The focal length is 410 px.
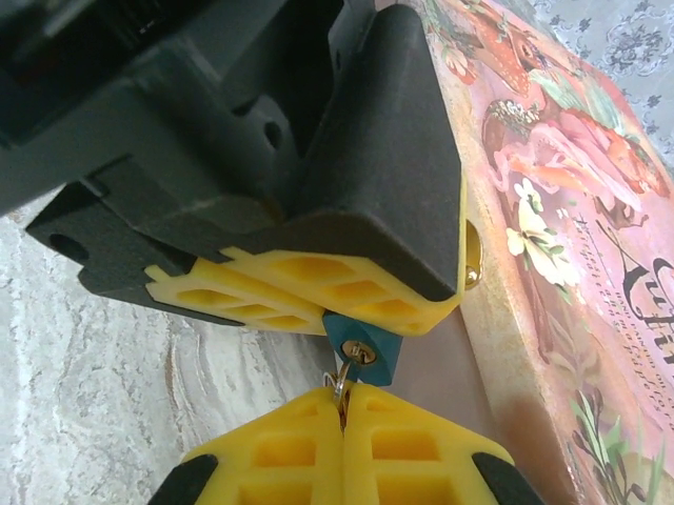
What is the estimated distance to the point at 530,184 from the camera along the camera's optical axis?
159 mm

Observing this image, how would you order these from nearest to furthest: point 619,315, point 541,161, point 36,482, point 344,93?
point 344,93
point 36,482
point 619,315
point 541,161

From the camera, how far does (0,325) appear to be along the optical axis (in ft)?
0.463

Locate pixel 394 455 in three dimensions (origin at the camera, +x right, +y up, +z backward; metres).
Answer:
(0.010, -0.037, -0.074)

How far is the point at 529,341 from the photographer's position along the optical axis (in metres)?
0.116

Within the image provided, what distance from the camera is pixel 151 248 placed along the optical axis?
0.064 metres

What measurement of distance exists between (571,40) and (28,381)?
1.679ft

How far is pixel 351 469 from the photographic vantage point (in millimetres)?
60

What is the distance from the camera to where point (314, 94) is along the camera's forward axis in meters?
0.063

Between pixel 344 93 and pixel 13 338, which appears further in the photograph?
pixel 13 338

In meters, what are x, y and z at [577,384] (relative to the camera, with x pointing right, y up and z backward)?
(0.070, -0.039, -0.120)

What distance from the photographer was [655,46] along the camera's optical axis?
37.2 centimetres

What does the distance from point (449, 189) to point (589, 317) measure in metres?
0.100

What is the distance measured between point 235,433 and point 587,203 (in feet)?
0.563

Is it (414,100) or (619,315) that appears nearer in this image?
(414,100)

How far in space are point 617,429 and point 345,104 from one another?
12.6cm

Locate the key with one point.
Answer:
[337,382]

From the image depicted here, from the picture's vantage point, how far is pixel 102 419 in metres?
0.142
